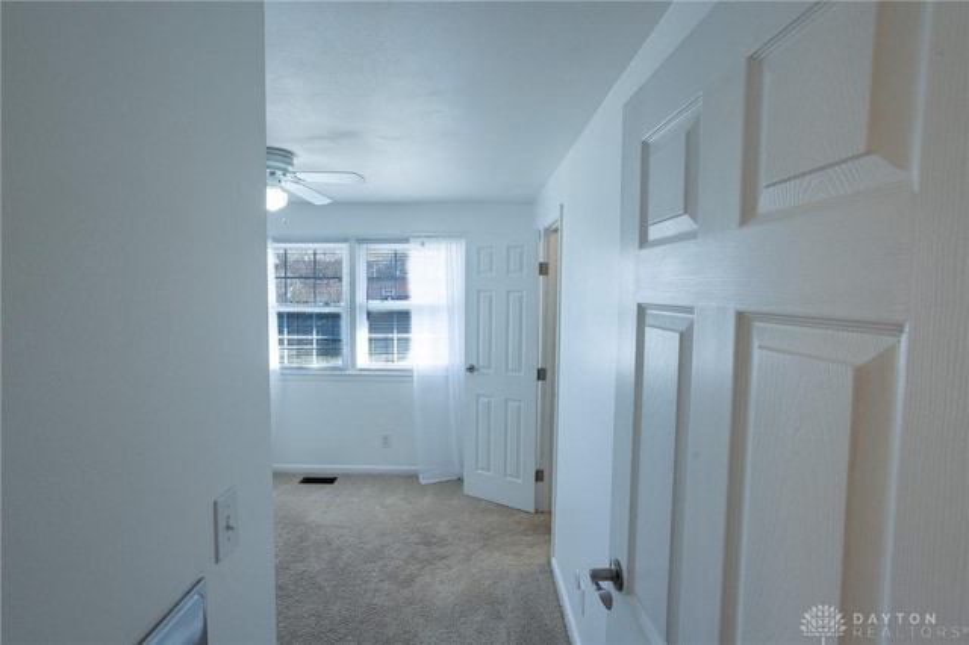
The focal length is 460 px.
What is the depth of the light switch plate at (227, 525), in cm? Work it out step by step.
Opposite edges: (226, 491), (225, 559)
Real size ≈ 13.3 cm
Size in the image = √((226 - 225)² + (559 - 491)²) = 68 px
Depth = focal length × real size / size in the image = 460 × 13.3 / 68 = 90.0 cm
